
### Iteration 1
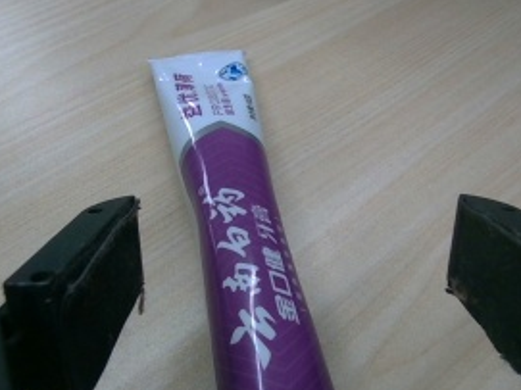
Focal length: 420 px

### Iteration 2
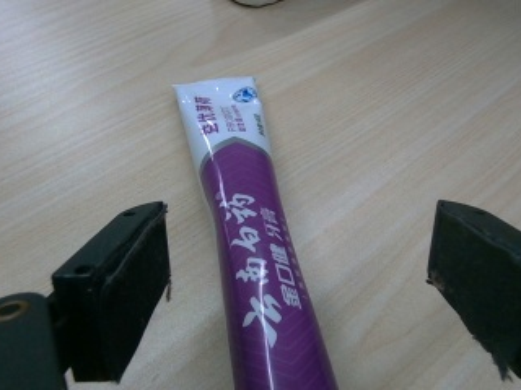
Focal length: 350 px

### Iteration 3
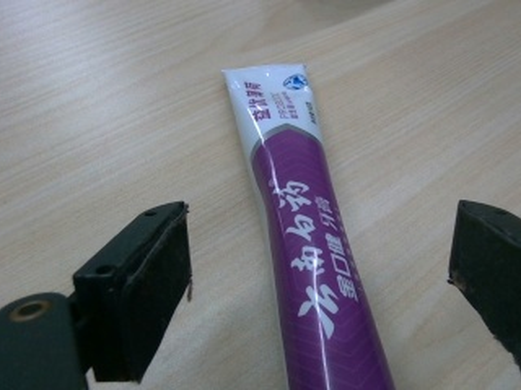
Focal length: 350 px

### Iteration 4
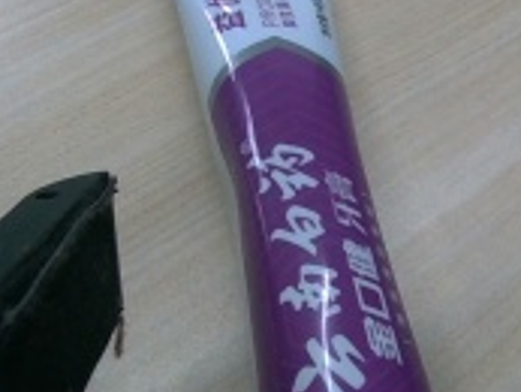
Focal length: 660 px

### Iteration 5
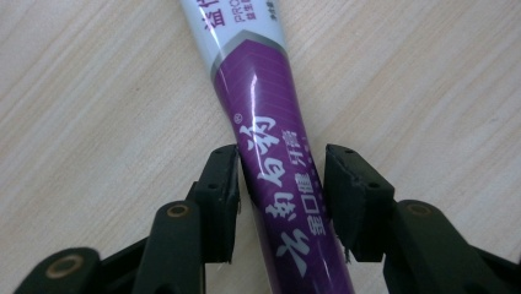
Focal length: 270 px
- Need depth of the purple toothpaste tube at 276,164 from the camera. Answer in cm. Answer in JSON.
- {"estimate_cm": 8.1}
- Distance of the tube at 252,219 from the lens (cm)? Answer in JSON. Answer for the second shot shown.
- {"estimate_cm": 12.2}
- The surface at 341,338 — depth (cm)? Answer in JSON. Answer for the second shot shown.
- {"estimate_cm": 12.4}
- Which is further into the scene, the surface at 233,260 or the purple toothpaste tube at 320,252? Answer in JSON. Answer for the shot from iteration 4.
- {"estimate": "surface at 233,260"}
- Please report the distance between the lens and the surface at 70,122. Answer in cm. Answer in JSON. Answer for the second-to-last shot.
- {"estimate_cm": 16.5}
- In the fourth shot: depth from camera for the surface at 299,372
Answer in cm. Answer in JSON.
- {"estimate_cm": 10.3}
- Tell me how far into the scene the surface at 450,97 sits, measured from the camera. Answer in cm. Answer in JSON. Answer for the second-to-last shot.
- {"estimate_cm": 16.2}
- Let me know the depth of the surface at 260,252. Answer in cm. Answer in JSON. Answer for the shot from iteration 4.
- {"estimate_cm": 11.7}
